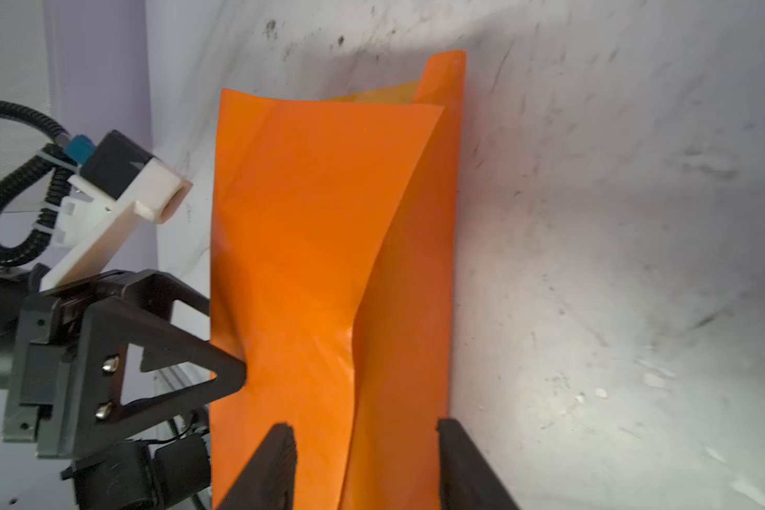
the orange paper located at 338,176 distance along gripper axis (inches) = 3.4
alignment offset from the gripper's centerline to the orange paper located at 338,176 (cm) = left 1.1 and up 4.4
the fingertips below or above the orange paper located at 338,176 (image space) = below
